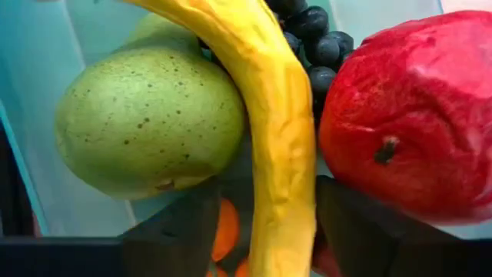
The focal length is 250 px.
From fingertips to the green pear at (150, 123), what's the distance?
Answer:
5.6 cm.
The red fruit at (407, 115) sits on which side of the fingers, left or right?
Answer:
Right.
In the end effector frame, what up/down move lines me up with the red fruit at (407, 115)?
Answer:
3.7 cm up.
